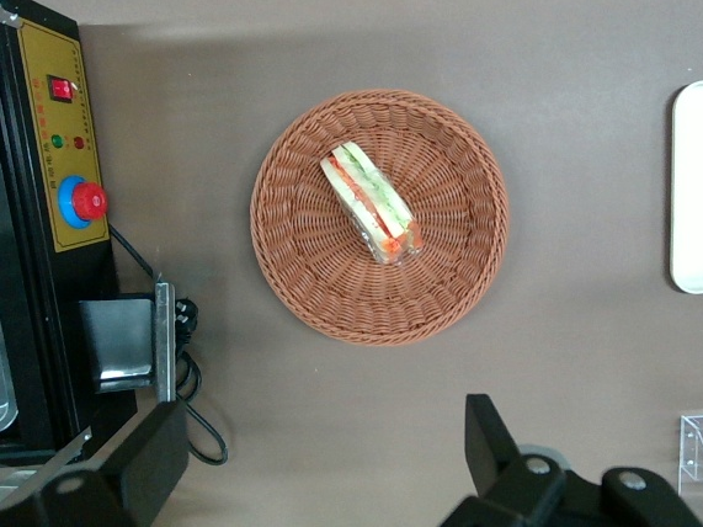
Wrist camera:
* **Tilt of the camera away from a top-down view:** 12 deg
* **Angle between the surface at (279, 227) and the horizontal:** 54 deg
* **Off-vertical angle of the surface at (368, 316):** 44 deg
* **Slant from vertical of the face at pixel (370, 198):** 46 deg
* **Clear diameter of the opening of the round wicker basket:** 27.5cm
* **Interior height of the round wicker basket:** 4.4cm
